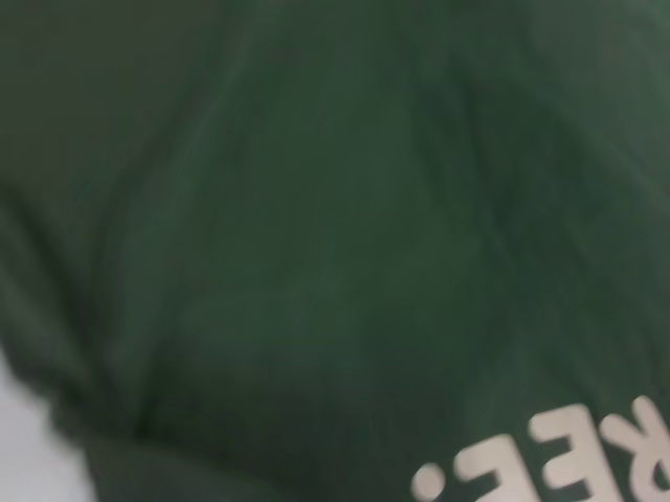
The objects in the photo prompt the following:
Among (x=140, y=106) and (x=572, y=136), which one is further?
(x=572, y=136)

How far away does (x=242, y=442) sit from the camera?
10.18 inches

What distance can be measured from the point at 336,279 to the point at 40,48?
0.587 feet

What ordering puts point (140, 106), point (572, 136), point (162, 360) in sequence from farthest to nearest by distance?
point (572, 136) → point (140, 106) → point (162, 360)

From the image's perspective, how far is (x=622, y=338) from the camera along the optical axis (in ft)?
1.068

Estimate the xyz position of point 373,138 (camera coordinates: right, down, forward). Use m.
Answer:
(0.024, -0.061, 0.332)

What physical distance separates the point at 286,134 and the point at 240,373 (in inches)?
4.87

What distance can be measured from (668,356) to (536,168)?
0.118 metres

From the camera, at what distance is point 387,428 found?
280mm

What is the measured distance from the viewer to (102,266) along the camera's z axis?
0.273m

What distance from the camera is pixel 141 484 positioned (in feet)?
0.815

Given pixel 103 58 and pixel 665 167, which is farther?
pixel 665 167

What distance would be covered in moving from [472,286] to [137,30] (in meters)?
0.210

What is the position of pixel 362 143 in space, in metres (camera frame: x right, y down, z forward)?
(0.018, -0.058, 0.330)

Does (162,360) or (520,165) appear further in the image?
(520,165)

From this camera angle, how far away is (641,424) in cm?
31.1

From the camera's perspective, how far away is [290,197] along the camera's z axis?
30.9 cm

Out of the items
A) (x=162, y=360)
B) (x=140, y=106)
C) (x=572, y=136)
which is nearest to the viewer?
(x=162, y=360)

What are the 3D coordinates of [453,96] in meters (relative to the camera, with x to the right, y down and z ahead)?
(0.070, -0.088, 0.354)

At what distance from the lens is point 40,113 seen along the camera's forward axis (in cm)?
29.5

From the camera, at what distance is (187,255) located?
28.7cm

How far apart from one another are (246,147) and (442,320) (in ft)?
0.416

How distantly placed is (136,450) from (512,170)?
9.17 inches
